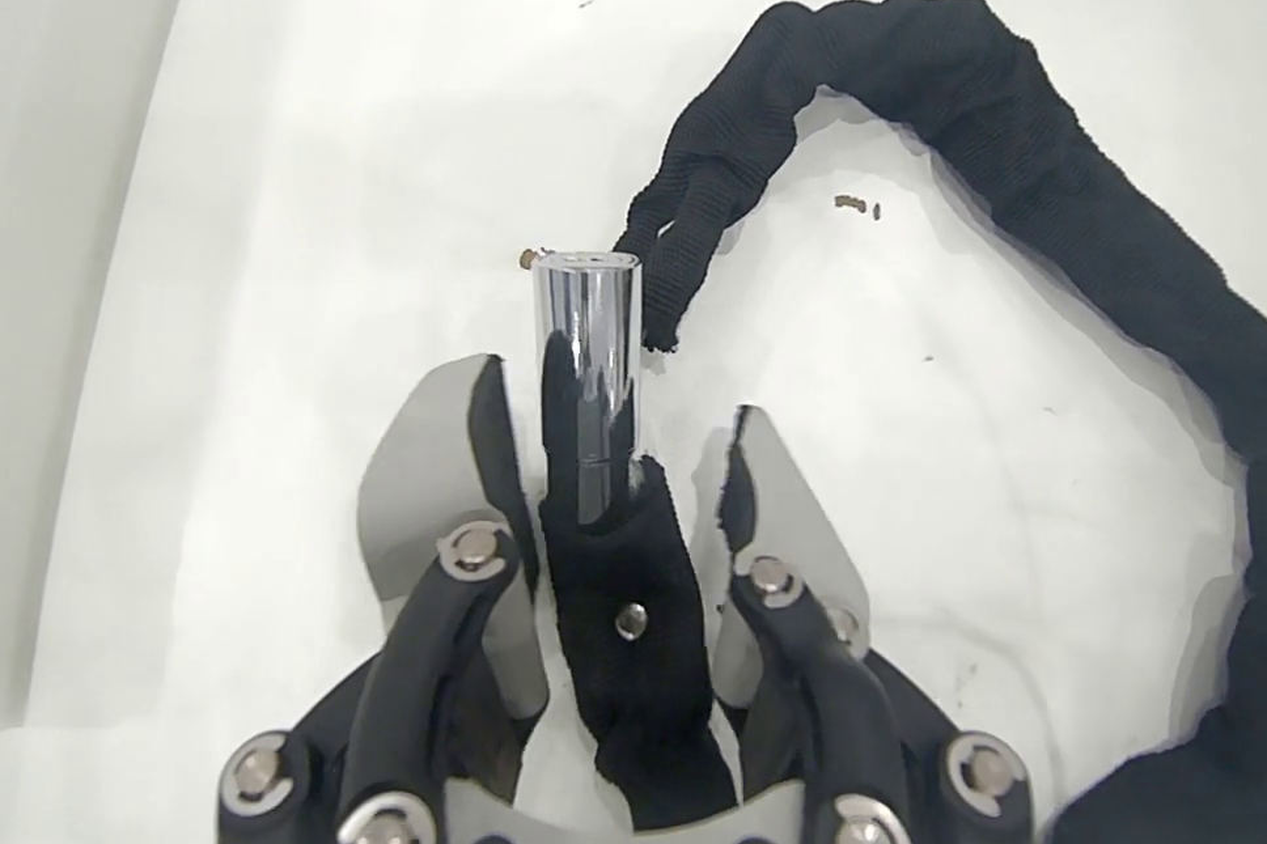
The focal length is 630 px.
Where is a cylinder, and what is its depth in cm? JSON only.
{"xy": [585, 293], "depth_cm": 10.4}
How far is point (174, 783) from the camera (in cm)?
12.7
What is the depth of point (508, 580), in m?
0.08
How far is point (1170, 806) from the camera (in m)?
0.12
